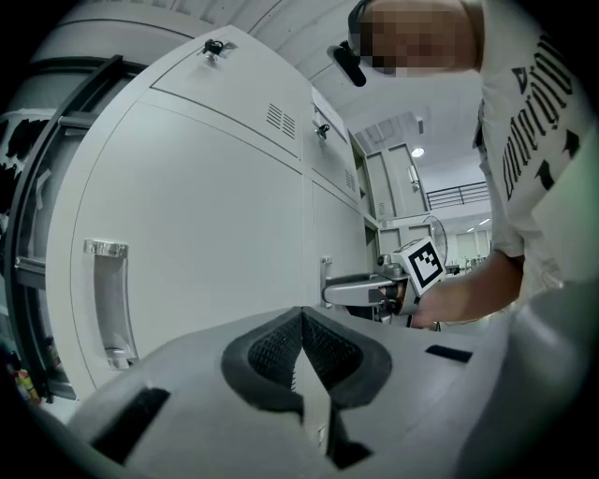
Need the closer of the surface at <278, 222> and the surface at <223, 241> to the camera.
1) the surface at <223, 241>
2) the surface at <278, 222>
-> 1) the surface at <223, 241>
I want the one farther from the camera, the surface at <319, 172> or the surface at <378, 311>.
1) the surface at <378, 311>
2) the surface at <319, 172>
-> 2) the surface at <319, 172>
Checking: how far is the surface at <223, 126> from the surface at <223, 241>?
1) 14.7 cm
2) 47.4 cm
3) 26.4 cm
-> 1) 14.7 cm
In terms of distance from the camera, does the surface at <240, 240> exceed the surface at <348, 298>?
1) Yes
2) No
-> 2) No
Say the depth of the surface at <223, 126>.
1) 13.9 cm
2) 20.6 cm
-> 1) 13.9 cm
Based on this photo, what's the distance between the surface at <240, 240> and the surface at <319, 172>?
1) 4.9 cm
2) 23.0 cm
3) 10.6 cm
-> 2) 23.0 cm
